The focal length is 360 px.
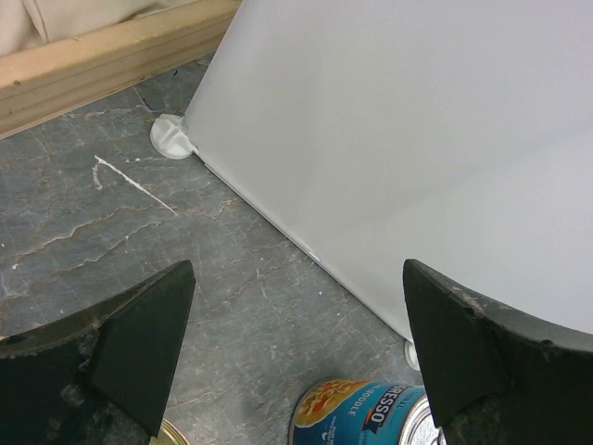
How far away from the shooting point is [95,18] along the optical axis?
0.224 meters

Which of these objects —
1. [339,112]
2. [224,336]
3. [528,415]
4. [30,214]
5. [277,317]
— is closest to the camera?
[528,415]

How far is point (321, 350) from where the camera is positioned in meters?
0.305

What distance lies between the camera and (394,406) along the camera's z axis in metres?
0.210

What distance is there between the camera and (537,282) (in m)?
0.218

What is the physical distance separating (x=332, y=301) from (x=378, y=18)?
0.235m

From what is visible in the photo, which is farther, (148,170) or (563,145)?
(148,170)

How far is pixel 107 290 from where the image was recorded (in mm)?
233

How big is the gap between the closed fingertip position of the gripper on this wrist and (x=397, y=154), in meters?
0.093

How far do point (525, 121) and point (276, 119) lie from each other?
0.431 ft

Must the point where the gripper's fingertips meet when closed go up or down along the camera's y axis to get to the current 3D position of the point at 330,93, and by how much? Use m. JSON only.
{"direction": "up", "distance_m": 0.087}

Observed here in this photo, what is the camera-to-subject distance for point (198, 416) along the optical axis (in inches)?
9.46

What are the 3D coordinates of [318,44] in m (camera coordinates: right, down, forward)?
(0.008, -0.085, 0.173)

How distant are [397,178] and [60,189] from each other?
216 millimetres

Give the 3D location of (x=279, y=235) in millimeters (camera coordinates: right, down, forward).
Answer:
(-20, 11, 315)

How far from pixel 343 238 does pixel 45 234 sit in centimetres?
20.0

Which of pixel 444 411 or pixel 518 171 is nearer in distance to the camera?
pixel 444 411

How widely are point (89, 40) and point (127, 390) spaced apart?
219 millimetres

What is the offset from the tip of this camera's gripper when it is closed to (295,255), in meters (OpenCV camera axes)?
(-0.004, 0.010, 0.169)

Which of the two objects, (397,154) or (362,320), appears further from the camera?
(362,320)

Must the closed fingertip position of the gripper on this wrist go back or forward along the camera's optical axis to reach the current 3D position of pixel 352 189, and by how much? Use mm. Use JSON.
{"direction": "forward", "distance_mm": 86}

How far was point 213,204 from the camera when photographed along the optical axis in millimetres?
291

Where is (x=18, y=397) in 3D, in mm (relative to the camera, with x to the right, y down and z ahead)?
(-49, 31, 62)

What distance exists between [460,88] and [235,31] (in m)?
0.118

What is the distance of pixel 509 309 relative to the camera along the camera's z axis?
9.1 cm

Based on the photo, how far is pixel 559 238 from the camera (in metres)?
0.189

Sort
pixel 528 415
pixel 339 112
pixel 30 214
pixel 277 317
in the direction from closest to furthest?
pixel 528 415 → pixel 339 112 → pixel 30 214 → pixel 277 317
